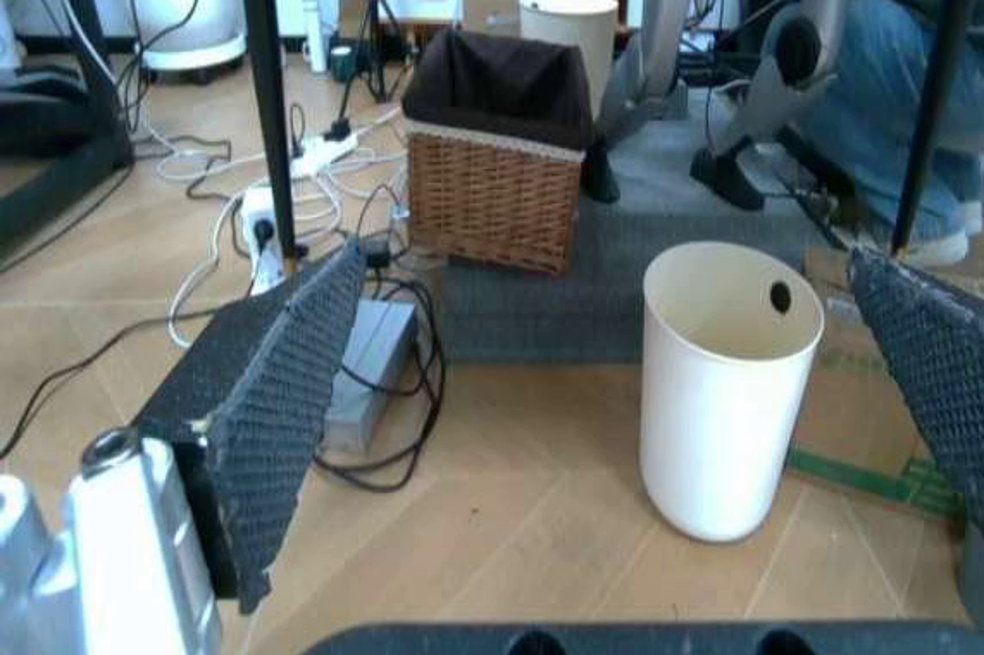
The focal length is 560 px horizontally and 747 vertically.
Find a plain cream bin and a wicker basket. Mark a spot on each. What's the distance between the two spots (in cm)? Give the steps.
Plain cream bin: pixel (733, 321), depth ≈ 83.7 cm
Wicker basket: pixel (492, 197), depth ≈ 98.6 cm
Difference in the image plane ≈ 40.6 cm
Depth difference = 98.6 - 83.7 = 14.9 cm
Straight-line distance = √(difference in the image plane² + depth difference²) = √(40.6² + 14.9²) = 43.2 cm
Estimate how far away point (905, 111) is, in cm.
111.8
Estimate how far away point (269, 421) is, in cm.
8.4
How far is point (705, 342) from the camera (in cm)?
85.5
